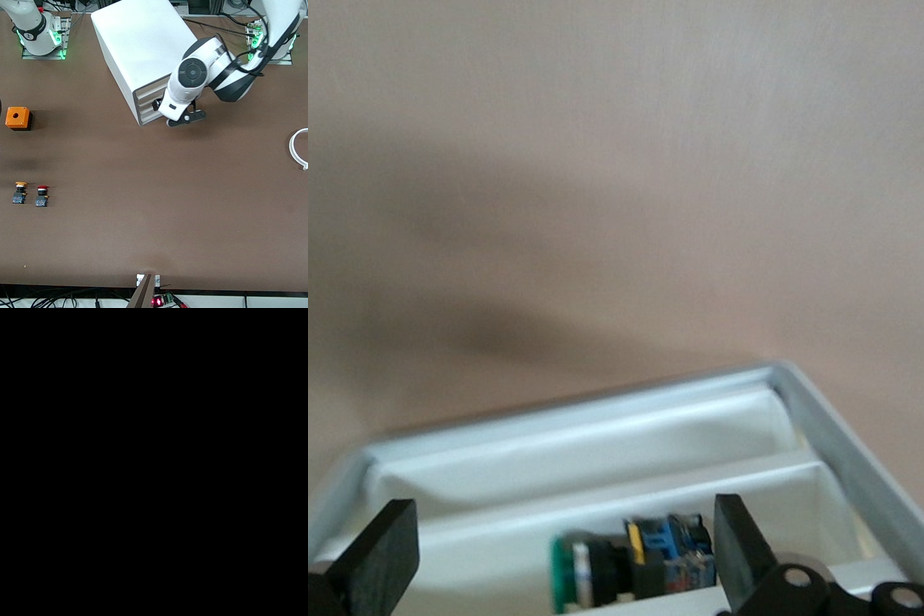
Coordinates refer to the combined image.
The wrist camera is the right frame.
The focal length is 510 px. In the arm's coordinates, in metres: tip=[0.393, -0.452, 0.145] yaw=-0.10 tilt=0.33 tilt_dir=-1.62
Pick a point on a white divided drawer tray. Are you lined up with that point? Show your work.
White divided drawer tray: pixel (609, 449)
Where the gripper would land: (577, 319)
Gap right in the image ≈ 0.018 m
Gap up in the image ≈ -0.075 m
Image right, in the arm's axes = (cos(yaw), sin(yaw)) = (cos(-0.10), sin(-0.10)) = (0.995, -0.100)
Image up, in the arm's axes = (-sin(yaw), cos(yaw)) = (0.100, 0.995)
Move = gap right × image right + gap up × image up = 0.018 × (0.995, -0.100) + (-0.075) × (0.100, 0.995) = (0.010, -0.076) m
New position = tip + move = (0.393, -0.452) + (0.010, -0.076) = (0.403, -0.528) m
Distance to move = √(0.010² + (-0.076)²) = 0.077 m
Lined up (within 0.02 m)? 0.077 ≥ 0.02, so no
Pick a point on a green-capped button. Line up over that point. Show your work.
Green-capped button: pixel (591, 573)
Where the gripper would land: (577, 319)
Gap right in the image ≈ 0.006 m
Gap up in the image ≈ -0.073 m
Image right, in the arm's axes = (cos(yaw), sin(yaw)) = (cos(-0.10), sin(-0.10)) = (0.995, -0.100)
Image up, in the arm's axes = (-sin(yaw), cos(yaw)) = (0.100, 0.995)
Move = gap right × image right + gap up × image up = 0.006 × (0.995, -0.100) + (-0.073) × (0.100, 0.995) = (-0.001, -0.073) m
New position = tip + move = (0.393, -0.452) + (-0.001, -0.073) = (0.392, -0.525) m
Distance to move = √((-0.001)² + (-0.073)²) = 0.073 m
Lined up before moving (within 0.02 m)? 0.073 ≥ 0.02, so no
